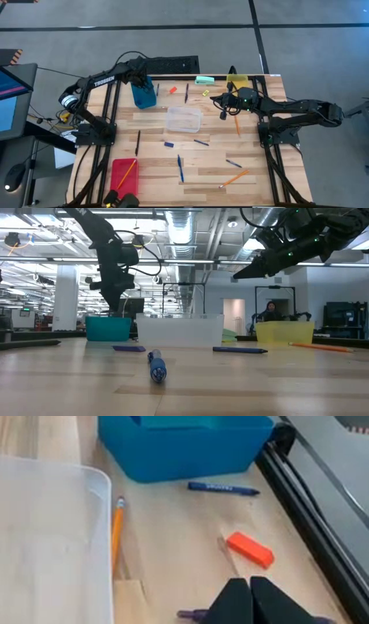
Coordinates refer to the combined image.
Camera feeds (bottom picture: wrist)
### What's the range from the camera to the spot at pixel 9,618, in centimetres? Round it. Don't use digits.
Twenty-nine centimetres

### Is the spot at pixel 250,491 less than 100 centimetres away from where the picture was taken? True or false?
True

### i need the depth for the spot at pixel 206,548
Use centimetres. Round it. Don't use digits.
Forty centimetres

